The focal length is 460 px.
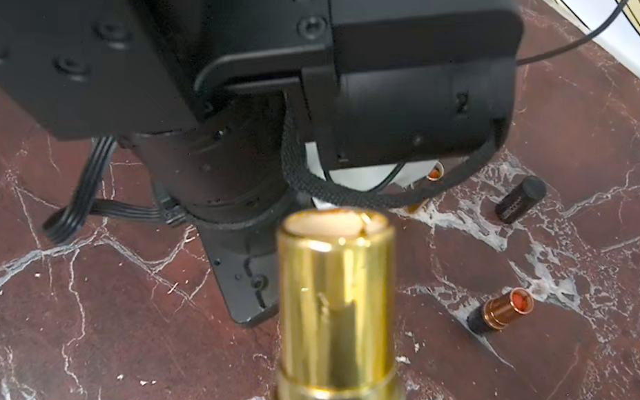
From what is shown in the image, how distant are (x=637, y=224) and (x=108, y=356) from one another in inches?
17.49

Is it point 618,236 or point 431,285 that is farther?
point 618,236

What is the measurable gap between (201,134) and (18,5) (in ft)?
0.192

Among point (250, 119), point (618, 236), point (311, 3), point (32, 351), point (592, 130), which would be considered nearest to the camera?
point (311, 3)

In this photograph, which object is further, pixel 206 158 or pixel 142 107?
pixel 206 158

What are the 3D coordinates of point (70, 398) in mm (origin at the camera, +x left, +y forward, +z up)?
(158, 307, -117)

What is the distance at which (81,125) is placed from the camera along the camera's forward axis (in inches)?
4.30

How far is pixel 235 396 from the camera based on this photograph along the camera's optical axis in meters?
0.319

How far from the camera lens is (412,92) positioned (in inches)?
5.00

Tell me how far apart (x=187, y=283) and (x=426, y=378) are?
18.4cm

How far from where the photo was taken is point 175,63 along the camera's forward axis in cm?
9.8

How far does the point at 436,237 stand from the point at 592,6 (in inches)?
13.85

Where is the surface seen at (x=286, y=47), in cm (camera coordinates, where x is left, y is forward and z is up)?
(0.8, 10.9, 3.4)

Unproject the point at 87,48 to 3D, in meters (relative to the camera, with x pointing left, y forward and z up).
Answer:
(0.044, 0.088, 0.027)

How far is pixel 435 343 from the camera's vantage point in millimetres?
349

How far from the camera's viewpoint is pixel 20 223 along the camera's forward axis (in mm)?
347

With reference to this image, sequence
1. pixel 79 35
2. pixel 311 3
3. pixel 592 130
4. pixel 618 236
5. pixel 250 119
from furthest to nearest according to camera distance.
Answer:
pixel 592 130, pixel 618 236, pixel 250 119, pixel 311 3, pixel 79 35

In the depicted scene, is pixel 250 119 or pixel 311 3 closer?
pixel 311 3

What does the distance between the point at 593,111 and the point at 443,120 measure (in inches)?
16.33

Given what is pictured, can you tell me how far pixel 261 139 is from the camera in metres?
0.152

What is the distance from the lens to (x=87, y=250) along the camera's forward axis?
345 millimetres

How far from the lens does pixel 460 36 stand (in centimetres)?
11.4

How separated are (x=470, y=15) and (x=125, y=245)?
310 millimetres
